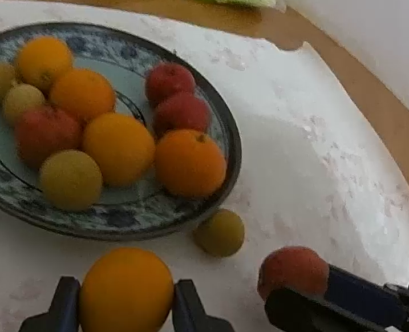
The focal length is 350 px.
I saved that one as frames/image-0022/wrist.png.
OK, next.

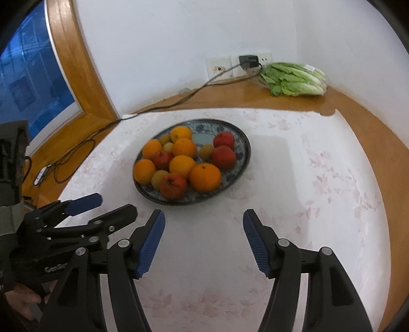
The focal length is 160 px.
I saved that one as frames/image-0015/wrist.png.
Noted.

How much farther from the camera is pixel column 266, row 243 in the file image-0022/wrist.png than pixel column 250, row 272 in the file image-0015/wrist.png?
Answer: 7.2 cm.
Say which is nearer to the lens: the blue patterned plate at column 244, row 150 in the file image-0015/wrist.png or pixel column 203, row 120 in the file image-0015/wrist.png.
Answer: The blue patterned plate at column 244, row 150 in the file image-0015/wrist.png.
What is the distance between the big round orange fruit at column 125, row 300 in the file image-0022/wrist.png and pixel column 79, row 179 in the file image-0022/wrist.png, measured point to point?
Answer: Roughly 5.8 cm.
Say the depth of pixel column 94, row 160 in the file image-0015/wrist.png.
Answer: Roughly 30.7 cm.
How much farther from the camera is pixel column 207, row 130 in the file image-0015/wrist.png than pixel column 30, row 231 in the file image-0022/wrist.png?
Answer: 13.2 cm.
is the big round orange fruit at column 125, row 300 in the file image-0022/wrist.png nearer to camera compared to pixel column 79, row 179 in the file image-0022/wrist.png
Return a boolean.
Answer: True
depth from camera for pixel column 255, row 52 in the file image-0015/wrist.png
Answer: Roughly 42.5 cm.
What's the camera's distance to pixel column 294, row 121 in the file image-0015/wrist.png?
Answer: Roughly 25.7 cm.
